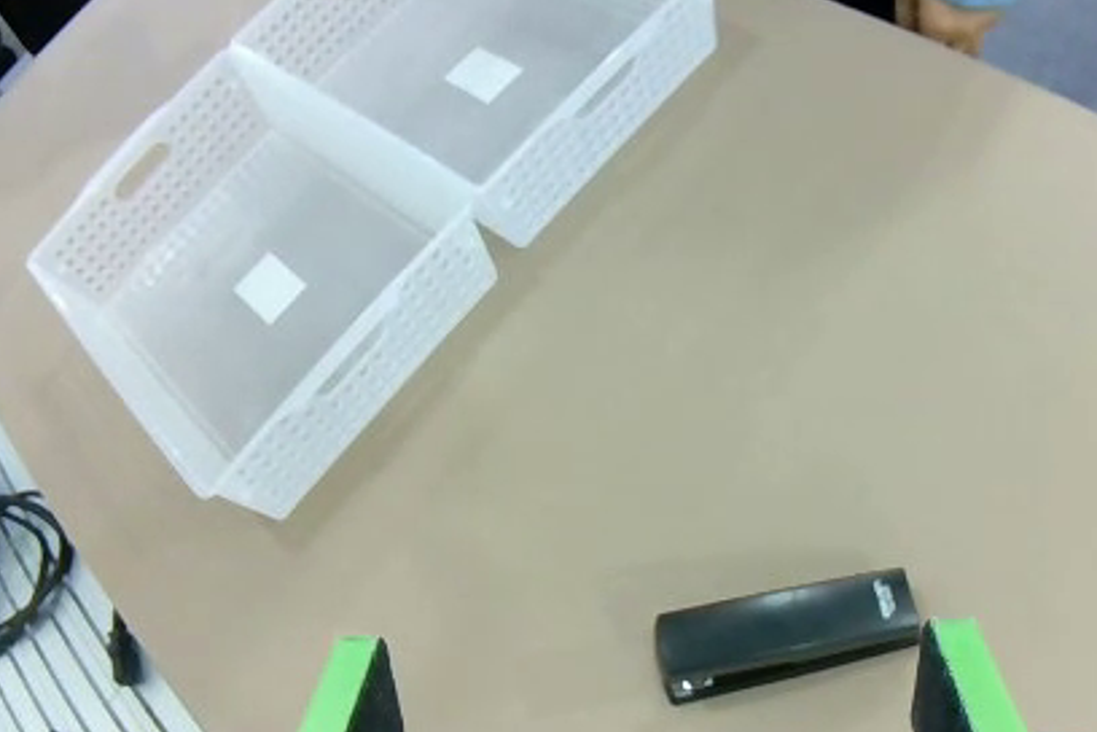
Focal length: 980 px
- How long is it, the rigid stapler? Measure in centimetres.
- 11.4 cm
- distance camera the rigid stapler
Measure in centimetres.
- 40.2 cm
